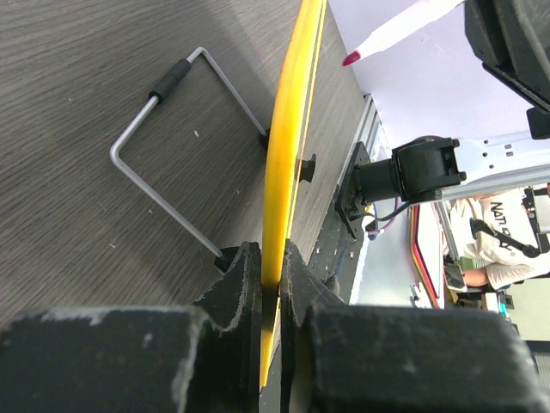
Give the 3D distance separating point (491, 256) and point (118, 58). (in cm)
166.6cm.
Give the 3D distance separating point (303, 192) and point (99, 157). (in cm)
25.0cm.
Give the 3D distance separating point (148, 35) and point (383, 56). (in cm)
58.2cm.
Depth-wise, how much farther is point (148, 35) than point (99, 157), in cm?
4.8cm.
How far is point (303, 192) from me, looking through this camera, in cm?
40.5cm.
